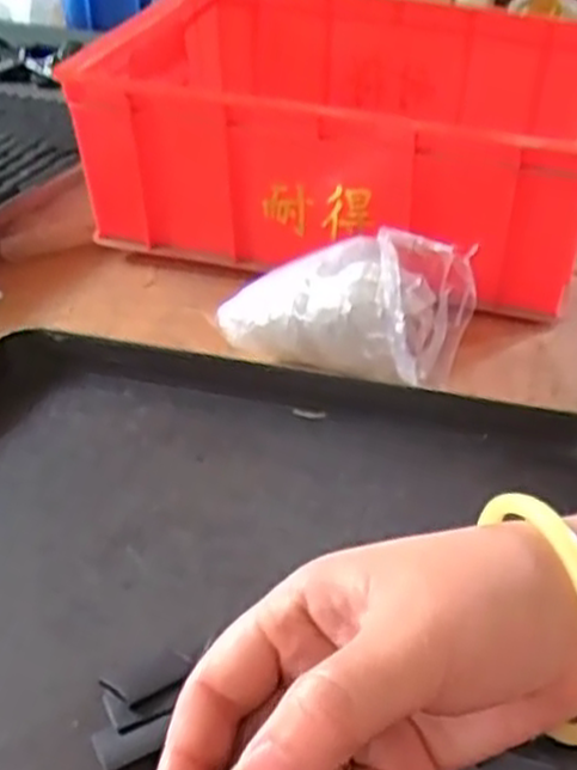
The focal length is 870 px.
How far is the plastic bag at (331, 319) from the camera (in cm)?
54.6
